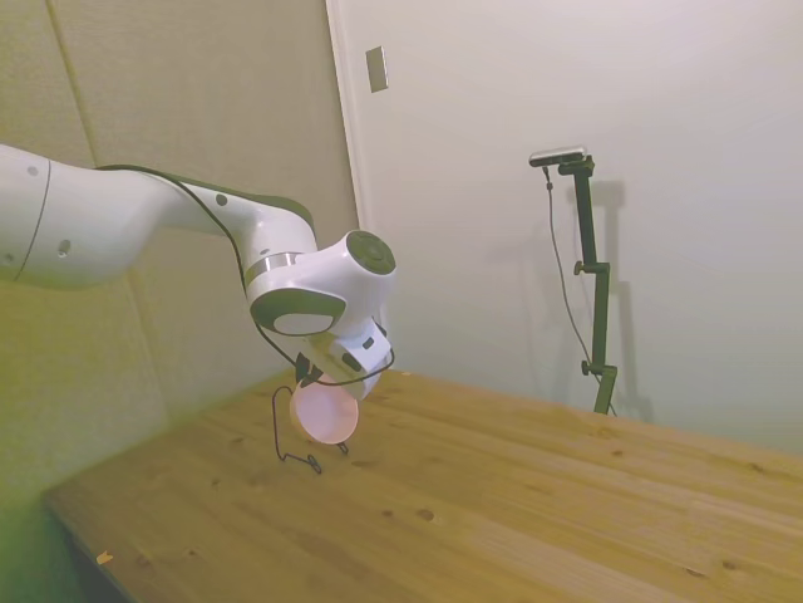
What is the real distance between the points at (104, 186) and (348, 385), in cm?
42.0
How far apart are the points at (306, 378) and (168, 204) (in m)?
0.383
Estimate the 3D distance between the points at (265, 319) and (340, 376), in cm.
20.3
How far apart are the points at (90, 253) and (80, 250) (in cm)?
0.8
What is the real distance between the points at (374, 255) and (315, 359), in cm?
24.0
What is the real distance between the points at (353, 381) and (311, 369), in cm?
9.3
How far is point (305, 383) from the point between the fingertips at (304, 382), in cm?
2.3
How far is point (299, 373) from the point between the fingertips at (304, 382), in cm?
3.4
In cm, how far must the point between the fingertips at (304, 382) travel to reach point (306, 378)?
3.6
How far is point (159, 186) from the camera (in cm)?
50.1
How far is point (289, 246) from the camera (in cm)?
58.3
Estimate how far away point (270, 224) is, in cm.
59.8
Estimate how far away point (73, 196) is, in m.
0.404
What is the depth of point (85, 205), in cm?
40.9
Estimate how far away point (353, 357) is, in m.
0.671
